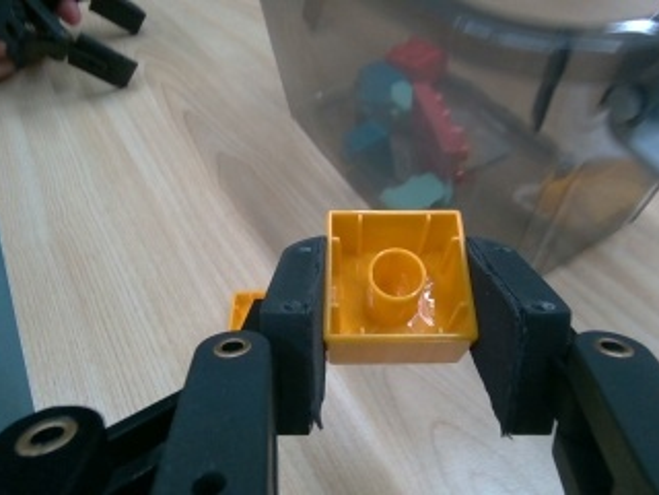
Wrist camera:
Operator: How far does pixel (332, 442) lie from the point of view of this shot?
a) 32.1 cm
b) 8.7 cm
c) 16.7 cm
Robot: c
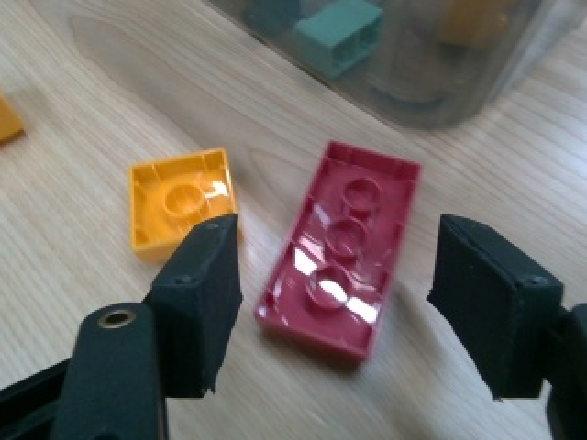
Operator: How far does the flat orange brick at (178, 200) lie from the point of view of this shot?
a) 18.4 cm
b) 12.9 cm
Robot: b
